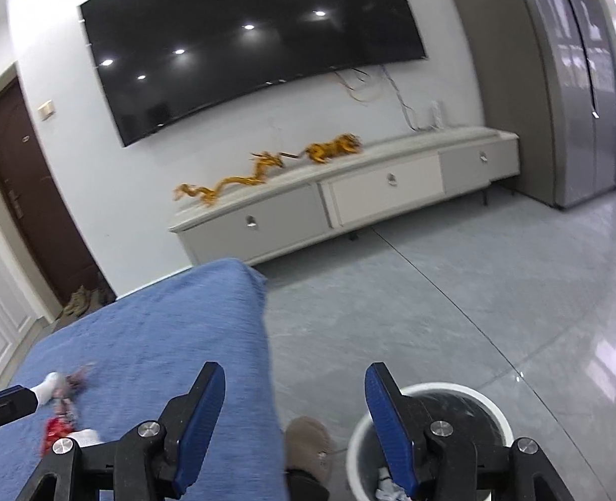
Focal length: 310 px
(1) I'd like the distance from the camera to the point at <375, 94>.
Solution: 1.43 m.
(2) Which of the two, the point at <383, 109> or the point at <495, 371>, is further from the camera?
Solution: The point at <383, 109>.
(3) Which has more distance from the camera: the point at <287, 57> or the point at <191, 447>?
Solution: The point at <287, 57>.
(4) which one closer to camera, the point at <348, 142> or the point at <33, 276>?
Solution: The point at <348, 142>.
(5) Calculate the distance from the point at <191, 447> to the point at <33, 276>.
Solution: 2.75 m.
